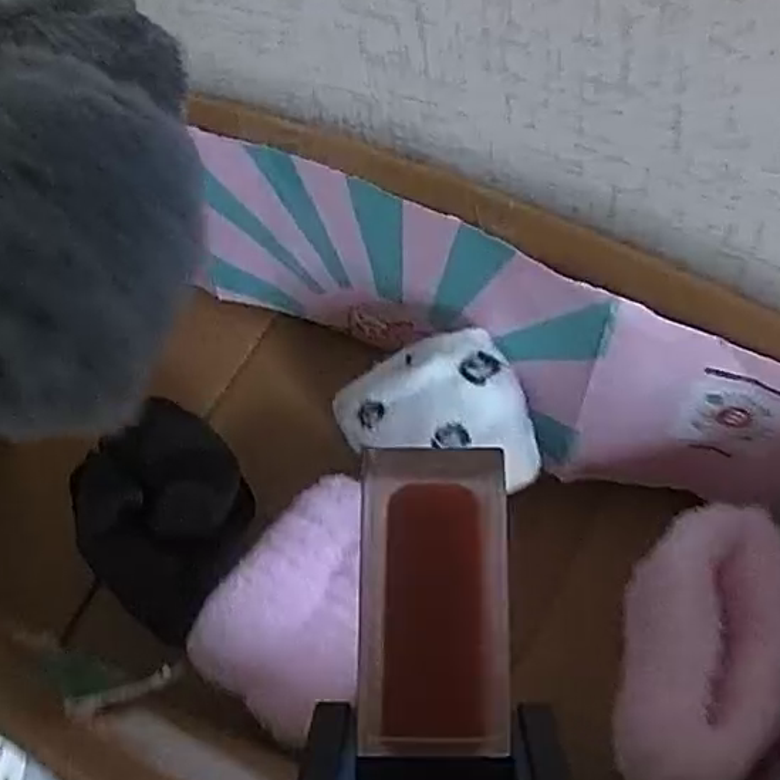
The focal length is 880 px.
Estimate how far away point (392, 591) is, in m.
0.114
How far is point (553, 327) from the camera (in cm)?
22.2
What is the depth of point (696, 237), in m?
0.187
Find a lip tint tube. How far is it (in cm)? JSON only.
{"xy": [434, 661], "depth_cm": 11.1}
